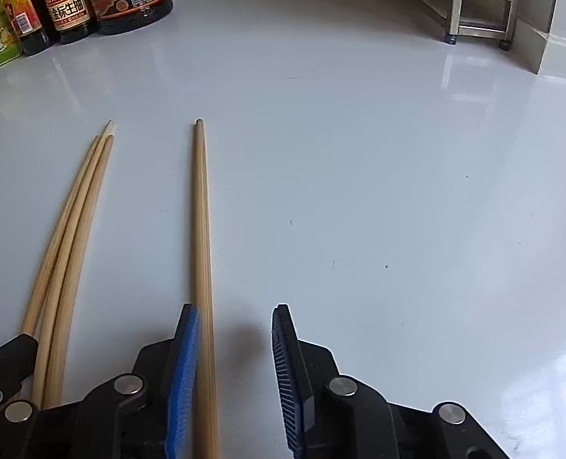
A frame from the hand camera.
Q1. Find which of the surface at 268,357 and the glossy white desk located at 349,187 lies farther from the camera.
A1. The glossy white desk located at 349,187 is farther.

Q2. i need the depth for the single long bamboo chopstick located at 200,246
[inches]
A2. 6.2in.

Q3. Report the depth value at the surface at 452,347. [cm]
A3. Roughly 12.5cm.

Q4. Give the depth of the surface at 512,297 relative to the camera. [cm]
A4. 13.5cm or so.

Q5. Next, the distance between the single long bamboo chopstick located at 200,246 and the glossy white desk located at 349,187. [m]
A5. I get 0.078m.

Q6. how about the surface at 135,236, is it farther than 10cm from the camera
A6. yes

